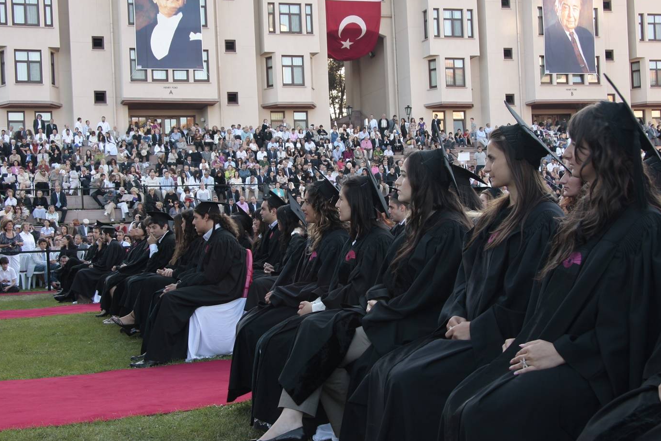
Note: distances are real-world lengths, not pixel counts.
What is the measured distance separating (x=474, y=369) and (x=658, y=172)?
9.54ft

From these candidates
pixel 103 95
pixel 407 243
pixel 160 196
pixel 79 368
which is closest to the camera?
pixel 407 243

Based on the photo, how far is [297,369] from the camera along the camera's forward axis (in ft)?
17.8

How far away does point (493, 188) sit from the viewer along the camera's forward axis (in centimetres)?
751

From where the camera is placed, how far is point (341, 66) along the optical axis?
60.0 metres

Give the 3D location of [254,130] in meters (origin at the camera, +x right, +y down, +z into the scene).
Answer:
(-3.93, -4.65, 37.57)

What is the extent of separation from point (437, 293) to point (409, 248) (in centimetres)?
46

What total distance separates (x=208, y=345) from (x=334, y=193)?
10.9ft

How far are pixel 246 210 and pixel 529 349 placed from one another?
2278cm

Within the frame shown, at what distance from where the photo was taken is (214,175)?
2988 cm

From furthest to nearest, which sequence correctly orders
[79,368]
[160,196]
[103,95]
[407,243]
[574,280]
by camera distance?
[103,95] > [160,196] > [79,368] > [407,243] > [574,280]

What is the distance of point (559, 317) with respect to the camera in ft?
12.6

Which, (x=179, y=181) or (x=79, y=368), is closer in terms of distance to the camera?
(x=79, y=368)

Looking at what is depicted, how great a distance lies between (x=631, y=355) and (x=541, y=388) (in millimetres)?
467

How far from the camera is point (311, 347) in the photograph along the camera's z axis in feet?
18.0

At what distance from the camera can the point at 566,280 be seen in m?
3.96

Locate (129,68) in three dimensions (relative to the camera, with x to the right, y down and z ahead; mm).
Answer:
(-10503, -7918, 37606)

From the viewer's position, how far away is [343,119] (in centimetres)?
4895

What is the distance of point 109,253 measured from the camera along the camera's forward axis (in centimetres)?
1707

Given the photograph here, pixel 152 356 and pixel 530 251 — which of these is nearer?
pixel 530 251

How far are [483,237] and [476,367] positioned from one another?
37.6 inches

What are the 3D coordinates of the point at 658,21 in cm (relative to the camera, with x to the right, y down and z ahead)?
(2174, -1318, 4866)

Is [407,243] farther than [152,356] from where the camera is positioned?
No
